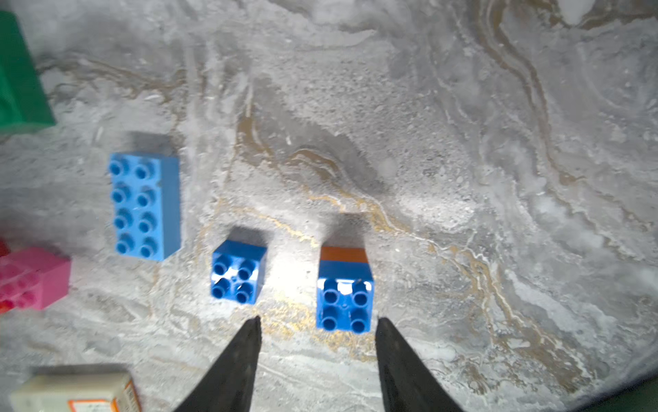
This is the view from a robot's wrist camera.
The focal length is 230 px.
Which direction, left or right as seen by the camera, moves the long blue brick at column 144, row 207 horizontally farther from the blue toy block at column 344, row 302?
left
If I rotate the picture 90 degrees clockwise, is the gripper below or above the small blue brick at column 238, row 273?
below
Which sits closer to the frame's right border: the long blue brick at column 144, row 207 or the blue toy block at column 344, row 302?
the blue toy block
Scrolling through this picture from its lower end, which of the blue toy block at column 344, row 302 or the long blue brick at column 144, row 207 do you come across first?
the blue toy block
If a waterline drawn on the image rose steadily from its bottom edge, which of the long blue brick at column 144, row 207 or the small blue brick at column 238, row 273 would it reach first?
the small blue brick
